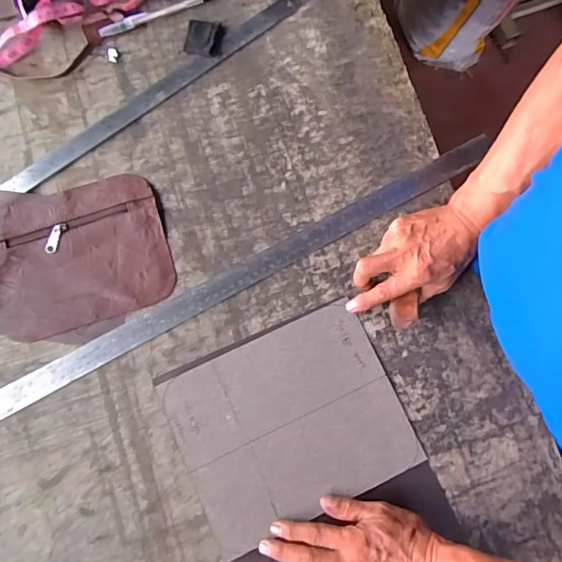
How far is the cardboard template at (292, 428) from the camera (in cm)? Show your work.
Edge pixels: (191, 476), (389, 380)
Real size ≈ 23.3 cm
Size in pixels = √((389 − 191)² + (476 − 380)²) = 220 px
Focal length ≈ 460 px
Depth = focal length × real size / size in pixels = 460 × 23.3 / 220 = 48.7 cm
